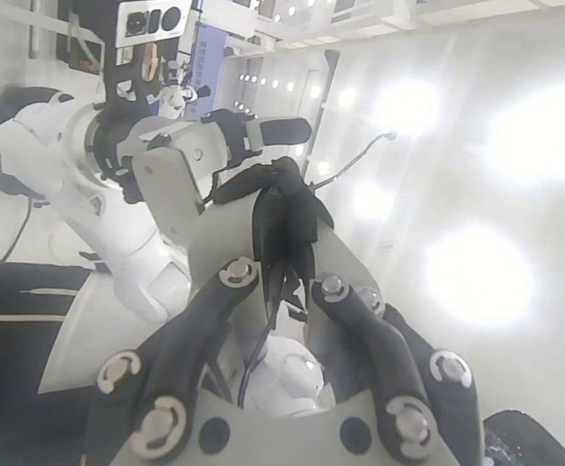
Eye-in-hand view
Q: Point 467,150 to point 519,414, how far?
[1] 1032 centimetres
[2] 4115 centimetres
[3] 2061 centimetres
[4] 517 centimetres
A: 4
Q: Relative to the camera, is point 432,104 farther off than point 172,140?
[1] Yes
[2] No
A: 1
Q: How much distance separates the camera from point 518,279?
[1] 1385 centimetres
[2] 2382 centimetres
[3] 469 centimetres
[4] 806 centimetres
A: 3
Q: How distant is point 518,279 from point 172,140?
[1] 1219 centimetres
[2] 570 centimetres
A: 2
Q: Does point 519,414 lie farther from the camera than point 467,150?
[1] Yes
[2] No
A: 2
Q: how far between point 432,118 and point 412,13
[1] 116 centimetres
[2] 367 centimetres
[3] 250 centimetres
[4] 171 centimetres
A: 4
Q: Camera distance of point 412,13?
[1] 775 centimetres
[2] 483 centimetres
A: 2
Q: What's the z-distance of point 432,118 from the camera?
[1] 240 centimetres
[2] 500 centimetres
[3] 55 centimetres
[4] 115 centimetres
A: 2
